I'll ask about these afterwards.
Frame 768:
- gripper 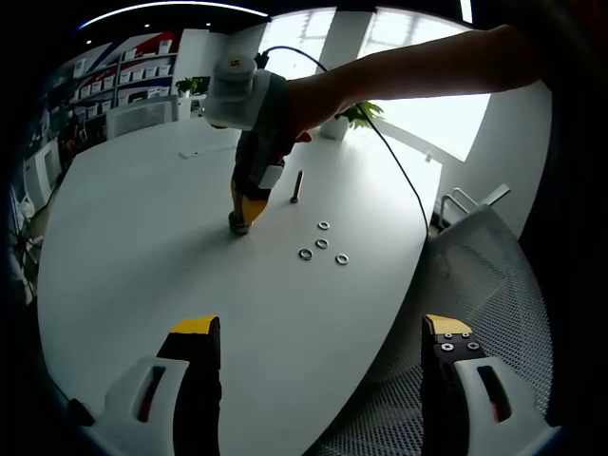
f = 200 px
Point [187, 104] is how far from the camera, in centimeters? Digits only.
182.5
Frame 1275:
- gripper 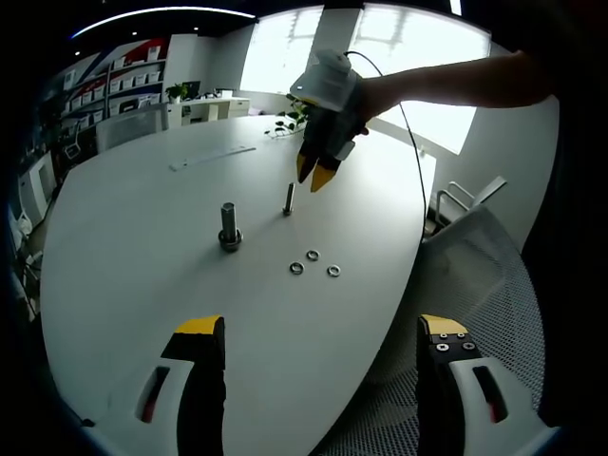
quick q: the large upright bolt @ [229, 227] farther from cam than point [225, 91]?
No
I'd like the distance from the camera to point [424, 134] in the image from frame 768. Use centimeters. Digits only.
200.7
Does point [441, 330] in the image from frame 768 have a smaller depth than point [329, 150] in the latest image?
Yes
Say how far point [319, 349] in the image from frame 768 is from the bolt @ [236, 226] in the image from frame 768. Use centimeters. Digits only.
19.0
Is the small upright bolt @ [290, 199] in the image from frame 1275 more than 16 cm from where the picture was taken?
Yes
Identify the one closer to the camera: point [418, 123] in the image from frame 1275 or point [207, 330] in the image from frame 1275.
point [207, 330] in the image from frame 1275
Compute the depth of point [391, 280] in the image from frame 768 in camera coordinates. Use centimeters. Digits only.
27.5
